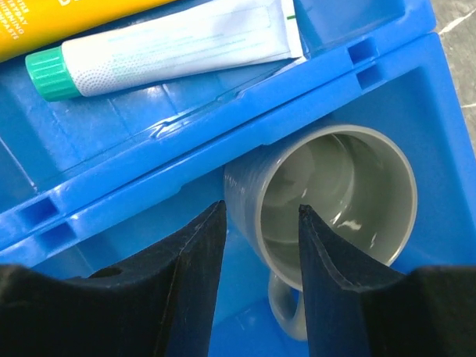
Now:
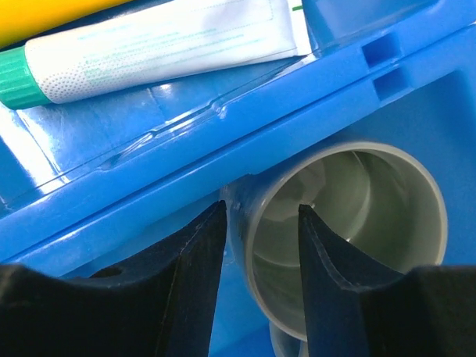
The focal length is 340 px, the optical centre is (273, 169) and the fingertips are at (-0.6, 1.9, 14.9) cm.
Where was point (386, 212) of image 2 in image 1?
[367, 190]
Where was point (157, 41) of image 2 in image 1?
[174, 44]
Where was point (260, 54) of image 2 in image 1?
[260, 56]
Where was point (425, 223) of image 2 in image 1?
[399, 197]
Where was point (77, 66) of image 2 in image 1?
[107, 64]
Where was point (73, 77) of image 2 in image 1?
[102, 73]
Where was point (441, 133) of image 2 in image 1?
[409, 119]
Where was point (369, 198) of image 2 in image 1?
[353, 178]
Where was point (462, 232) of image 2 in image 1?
[429, 210]
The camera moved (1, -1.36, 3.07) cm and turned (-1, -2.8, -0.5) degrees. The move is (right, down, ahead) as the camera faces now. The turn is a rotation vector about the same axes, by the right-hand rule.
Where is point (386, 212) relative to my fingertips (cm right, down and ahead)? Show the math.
Match in image 1: (367, 190)
Lens distortion: small
With the camera's turn undone = (367, 190) rotated by (1, 2.8, 0.5) degrees = (385, 185)
Shift in y = 185 - 212 = -27 px
Pixels from centre = 185 - 169 = 16 px
Depth = (focal length * move down - pixels from centre * move ahead) / shift = (340 * (-1.36) - 16 * 3.07) / (-27) = (-462.4 - 49.12) / (-27) = -511.52 / (-27) = 18.9 cm
Right of the camera = (x - centre x) * depth / focal length = (386 - 273) * 18.9 / 340 = 6.3 cm
Down from the camera = (y - centre y) * depth / focal length = (212 - 169) * 18.9 / 340 = 2.4 cm
From the fingertips = (right, down, depth) - fingertips = (6.3, 2.4, 18.9) - (-0.6, 1.9, 14.9) = (6.9, 0.5, 4.0) cm
Between the fingers? no
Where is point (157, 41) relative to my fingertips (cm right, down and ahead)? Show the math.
Match in image 1: (174, 44)
Lens distortion: small
With the camera's turn undone = (174, 44) rotated by (1, 2.8, 0.5) degrees = (192, 38)
Shift in x = 192 - 157 = 35 px
Pixels from centre = 192 - 273 = -81 px
Depth = (focal length * move right - pixels from centre * move ahead) / shift = (340 * 1 - (-81) * 3.07) / 35 = (340 - (-248.67)) / 35 = 588.67 / 35 = 16.8 cm
Right of the camera = (x - centre x) * depth / focal length = (157 - 273) * 16.8 / 340 = -5.7 cm
Down from the camera = (y - centre y) * depth / focal length = (41 - 169) * 16.8 / 340 = -6.3 cm
From the fingertips = (right, down, depth) - fingertips = (-5.7, -6.3, 16.8) - (-0.6, 1.9, 14.9) = (-5.1, -8.2, 1.9) cm
Between the fingers? no
